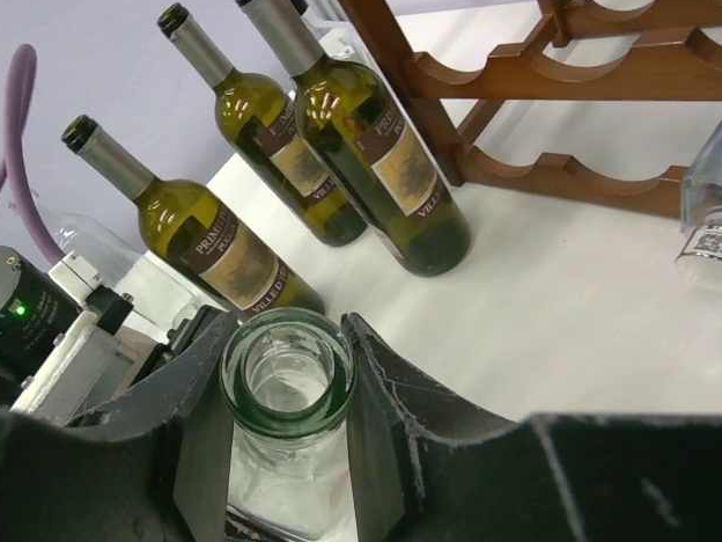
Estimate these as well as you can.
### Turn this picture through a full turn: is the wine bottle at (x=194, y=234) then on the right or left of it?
left

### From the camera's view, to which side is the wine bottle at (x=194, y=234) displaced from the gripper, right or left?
left

